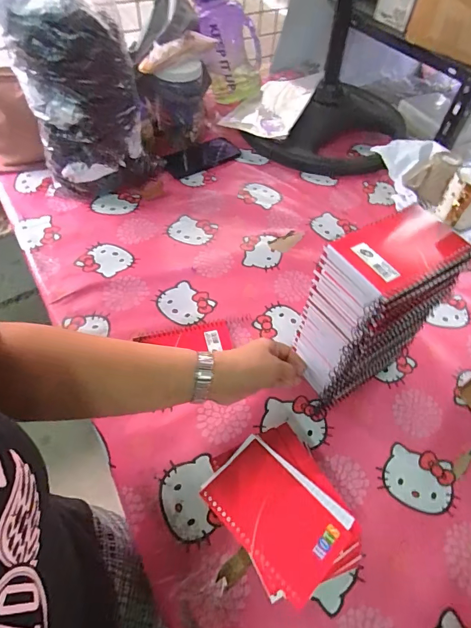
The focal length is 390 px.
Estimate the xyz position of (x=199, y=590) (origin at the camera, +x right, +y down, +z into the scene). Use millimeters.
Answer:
(-34, 269, 401)

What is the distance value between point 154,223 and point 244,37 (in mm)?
579

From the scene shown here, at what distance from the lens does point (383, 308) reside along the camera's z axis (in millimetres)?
353

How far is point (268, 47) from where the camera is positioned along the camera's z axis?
112.4 cm

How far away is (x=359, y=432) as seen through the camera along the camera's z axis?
0.494 m

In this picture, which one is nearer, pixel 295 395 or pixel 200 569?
pixel 200 569

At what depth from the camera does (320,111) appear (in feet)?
2.891

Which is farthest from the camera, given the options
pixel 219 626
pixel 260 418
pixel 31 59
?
pixel 31 59

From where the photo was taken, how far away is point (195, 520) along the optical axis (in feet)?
1.433

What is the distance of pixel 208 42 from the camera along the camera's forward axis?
784 millimetres

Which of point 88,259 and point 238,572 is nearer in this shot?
point 238,572

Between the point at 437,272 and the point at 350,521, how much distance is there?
25.9 cm

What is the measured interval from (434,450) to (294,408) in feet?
0.591

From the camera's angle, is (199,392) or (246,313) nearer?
(199,392)

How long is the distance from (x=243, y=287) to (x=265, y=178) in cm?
30.4

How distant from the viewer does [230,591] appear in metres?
0.403

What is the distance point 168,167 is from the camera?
0.805 metres

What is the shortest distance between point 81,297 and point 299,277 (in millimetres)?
337

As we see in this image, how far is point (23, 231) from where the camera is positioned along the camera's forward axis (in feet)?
2.267

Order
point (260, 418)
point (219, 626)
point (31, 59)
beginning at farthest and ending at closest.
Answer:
point (31, 59) > point (260, 418) > point (219, 626)

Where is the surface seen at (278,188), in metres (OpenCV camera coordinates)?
(0.090, -0.259, 0.793)

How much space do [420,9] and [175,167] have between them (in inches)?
25.94

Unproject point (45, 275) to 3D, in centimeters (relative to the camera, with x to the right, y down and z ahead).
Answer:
(-29.9, -6.3, 64.3)
